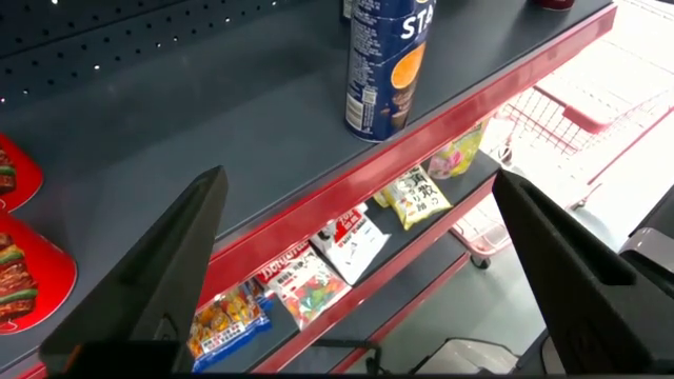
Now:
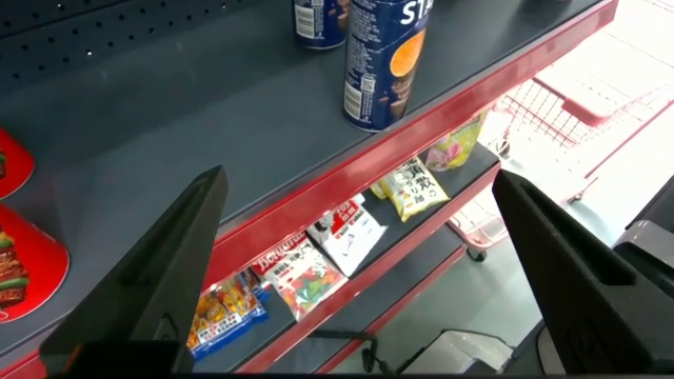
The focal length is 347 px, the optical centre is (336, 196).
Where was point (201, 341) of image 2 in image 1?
[205, 351]
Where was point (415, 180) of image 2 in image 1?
[417, 188]
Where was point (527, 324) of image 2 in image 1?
[531, 333]
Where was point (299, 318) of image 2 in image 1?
[302, 327]
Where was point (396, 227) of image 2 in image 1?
[399, 236]
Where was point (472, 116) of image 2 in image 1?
[473, 124]
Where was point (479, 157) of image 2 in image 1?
[481, 164]
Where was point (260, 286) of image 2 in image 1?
[264, 295]
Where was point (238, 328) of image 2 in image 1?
[242, 338]
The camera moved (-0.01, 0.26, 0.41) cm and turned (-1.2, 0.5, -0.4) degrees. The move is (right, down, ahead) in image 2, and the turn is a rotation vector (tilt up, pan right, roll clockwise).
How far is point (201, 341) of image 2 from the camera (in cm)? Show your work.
Same point in image 1: (205, 351)
Lens distortion: small
With the camera's turn undone = (205, 351) rotated by (1.2, -0.5, 0.4) degrees = (202, 342)
Shift in x = 202 - 201 = 1 px, too small to triangulate
Depth ≈ 58.4 cm
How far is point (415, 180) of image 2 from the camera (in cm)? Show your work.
Same point in image 1: (417, 188)
Lens distortion: small
With the camera's turn undone = (417, 188) rotated by (1.2, -0.5, 0.4) degrees = (414, 181)
Shift in x = 414 - 415 = -1 px, too small to triangulate
Depth ≈ 80.2 cm
